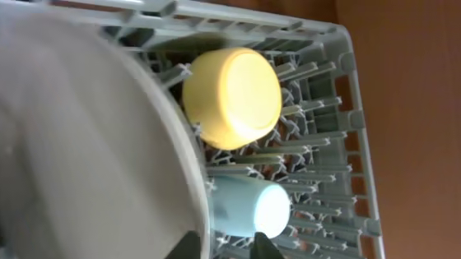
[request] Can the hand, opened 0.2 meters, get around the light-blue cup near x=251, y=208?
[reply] yes
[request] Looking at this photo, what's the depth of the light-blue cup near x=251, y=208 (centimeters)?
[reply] It's 26.2 centimeters away.
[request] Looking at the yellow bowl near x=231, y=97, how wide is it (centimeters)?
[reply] Somewhere near 11.3 centimeters.
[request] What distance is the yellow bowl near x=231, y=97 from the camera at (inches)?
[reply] Roughly 10.3 inches.
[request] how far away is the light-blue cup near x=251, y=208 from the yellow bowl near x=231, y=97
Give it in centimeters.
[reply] My estimate is 11.1 centimeters.
